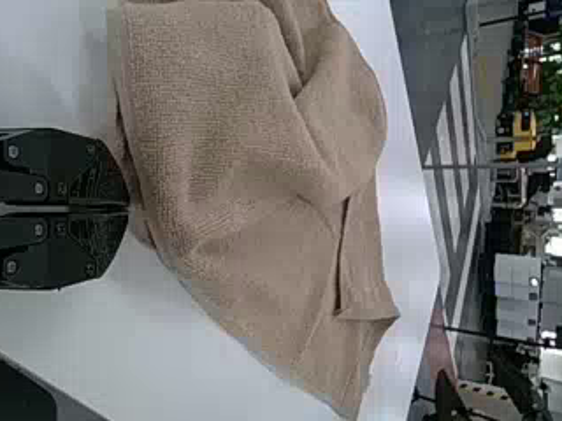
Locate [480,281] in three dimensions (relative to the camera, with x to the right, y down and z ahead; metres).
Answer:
(4.026, 1.444, 7.980)

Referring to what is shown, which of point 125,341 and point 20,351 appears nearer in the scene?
point 20,351

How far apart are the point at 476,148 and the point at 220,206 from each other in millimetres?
7452

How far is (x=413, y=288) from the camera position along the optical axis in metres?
0.74

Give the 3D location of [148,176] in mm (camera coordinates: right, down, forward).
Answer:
(-70, -18, 195)

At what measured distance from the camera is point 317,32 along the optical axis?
34.8 cm

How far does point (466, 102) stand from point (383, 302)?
6.22 m

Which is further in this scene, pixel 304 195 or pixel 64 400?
pixel 304 195

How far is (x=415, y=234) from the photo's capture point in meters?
0.73

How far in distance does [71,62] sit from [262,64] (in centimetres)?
10.0

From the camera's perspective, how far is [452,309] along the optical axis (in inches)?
222.23

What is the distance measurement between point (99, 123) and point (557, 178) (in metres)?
11.07

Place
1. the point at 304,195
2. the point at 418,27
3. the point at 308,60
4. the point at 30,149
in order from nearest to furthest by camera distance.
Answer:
the point at 30,149 → the point at 304,195 → the point at 308,60 → the point at 418,27

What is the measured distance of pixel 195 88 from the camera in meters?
0.20

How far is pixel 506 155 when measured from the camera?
8217 mm

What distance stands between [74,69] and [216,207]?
0.339 feet

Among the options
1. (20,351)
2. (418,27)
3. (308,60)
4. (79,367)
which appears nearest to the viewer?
(20,351)

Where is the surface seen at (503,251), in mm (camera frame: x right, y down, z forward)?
(4584, 855, 8172)

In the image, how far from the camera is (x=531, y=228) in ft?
29.87

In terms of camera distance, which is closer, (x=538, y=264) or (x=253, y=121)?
(x=253, y=121)

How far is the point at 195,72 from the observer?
7.63 inches

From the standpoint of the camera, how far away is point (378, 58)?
1.727 feet

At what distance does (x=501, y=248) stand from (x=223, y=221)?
923.3 centimetres
